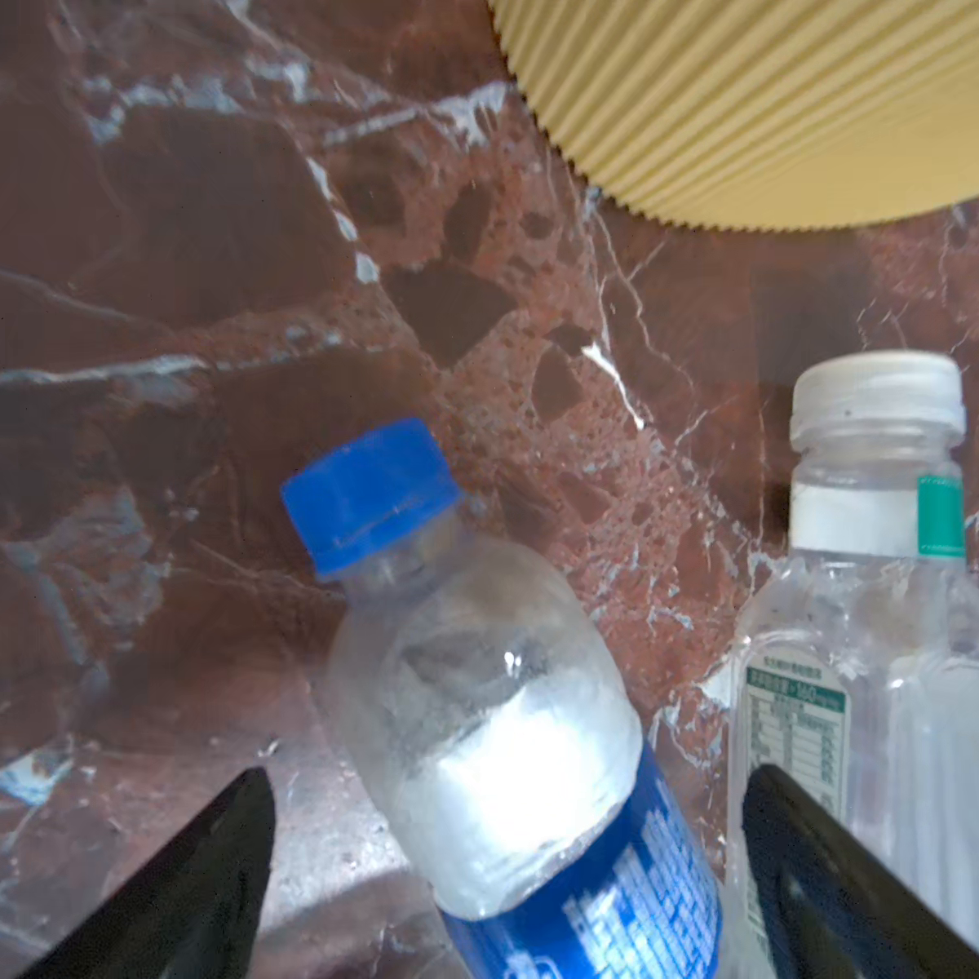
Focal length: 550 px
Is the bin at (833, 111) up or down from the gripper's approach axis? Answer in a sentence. In the gripper's frame, pointing straight at the bin at (833, 111) requires the gripper to move up.
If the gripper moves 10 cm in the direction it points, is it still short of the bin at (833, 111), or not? no
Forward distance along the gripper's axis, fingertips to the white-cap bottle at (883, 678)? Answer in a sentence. The forward offset of the white-cap bottle at (883, 678) from the gripper's fingertips along the gripper's axis is 2.9 cm.
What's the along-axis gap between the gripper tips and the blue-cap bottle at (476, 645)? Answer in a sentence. In the gripper's forward direction, the gap from the tips to the blue-cap bottle at (476, 645) measures 1.2 cm.
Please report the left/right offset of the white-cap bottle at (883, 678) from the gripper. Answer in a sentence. The left/right gap between the gripper fingers and the white-cap bottle at (883, 678) measures 8.4 cm to the right.
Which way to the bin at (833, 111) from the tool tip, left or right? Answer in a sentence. For alignment with the bin at (833, 111), the direction of travel is right.
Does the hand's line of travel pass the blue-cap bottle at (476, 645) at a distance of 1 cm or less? no
